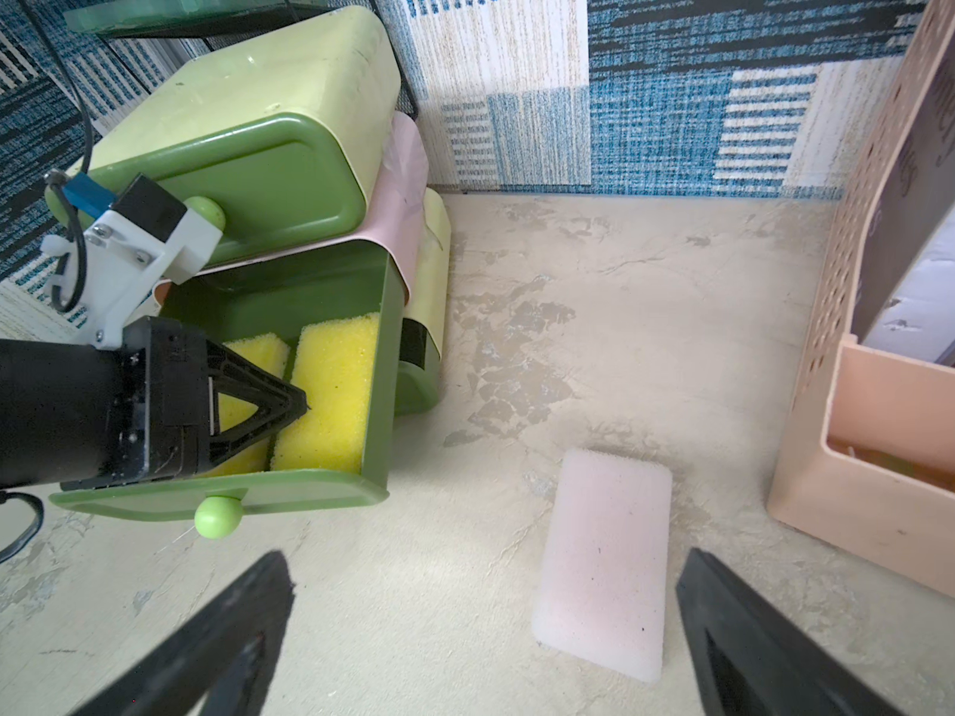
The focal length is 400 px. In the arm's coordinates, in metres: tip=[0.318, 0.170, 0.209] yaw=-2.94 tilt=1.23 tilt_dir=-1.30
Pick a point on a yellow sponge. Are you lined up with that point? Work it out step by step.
Yellow sponge: pixel (322, 441)
Spot straight below the gripper: (557, 691)
Gap right in the picture ≈ -0.133 m
Gap up in the picture ≈ 0.114 m
Picture right, in the arm's axes = (cos(yaw), sin(yaw)) = (cos(-2.94), sin(-2.94)) = (-0.980, -0.200)
Picture up, in the arm's axes = (-sin(yaw), cos(yaw)) = (0.200, -0.980)
Move = gap right × picture right + gap up × picture up = -0.133 × (-0.980, -0.200) + 0.114 × (0.200, -0.980) = (0.153, -0.085) m
New position = tip + move = (0.318, 0.170) + (0.153, -0.085) = (0.471, 0.085) m
Length of the move = √(0.153² + (-0.085)²) = 0.175 m
Lined up (within 0.02 m)? 0.175 ≥ 0.02, so no
